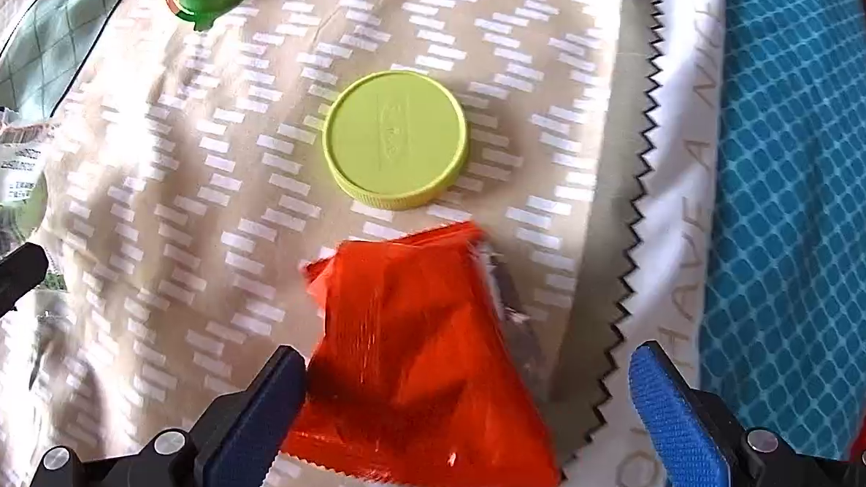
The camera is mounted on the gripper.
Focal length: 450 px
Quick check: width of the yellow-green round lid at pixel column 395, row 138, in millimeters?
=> 54 mm
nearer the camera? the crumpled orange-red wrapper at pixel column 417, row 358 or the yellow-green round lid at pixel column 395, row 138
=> the crumpled orange-red wrapper
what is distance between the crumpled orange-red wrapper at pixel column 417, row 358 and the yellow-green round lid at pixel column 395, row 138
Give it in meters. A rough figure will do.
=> 0.09 m
